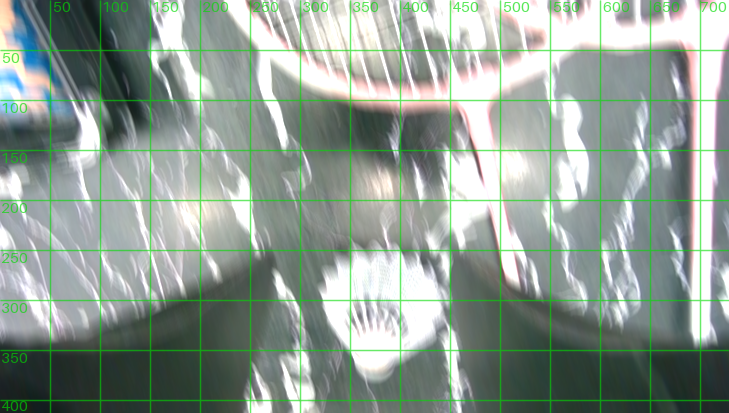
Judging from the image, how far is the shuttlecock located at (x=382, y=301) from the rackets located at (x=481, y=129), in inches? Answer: 4.8
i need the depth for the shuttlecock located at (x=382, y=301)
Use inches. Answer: 9.2
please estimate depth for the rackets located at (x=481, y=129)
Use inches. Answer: 6.5
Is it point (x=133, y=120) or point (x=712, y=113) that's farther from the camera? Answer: point (x=133, y=120)
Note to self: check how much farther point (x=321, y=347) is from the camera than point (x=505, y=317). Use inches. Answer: 6.6
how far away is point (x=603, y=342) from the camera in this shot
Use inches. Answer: 2.4
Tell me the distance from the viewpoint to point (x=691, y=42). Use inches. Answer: 6.0
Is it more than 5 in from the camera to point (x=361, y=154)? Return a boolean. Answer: true
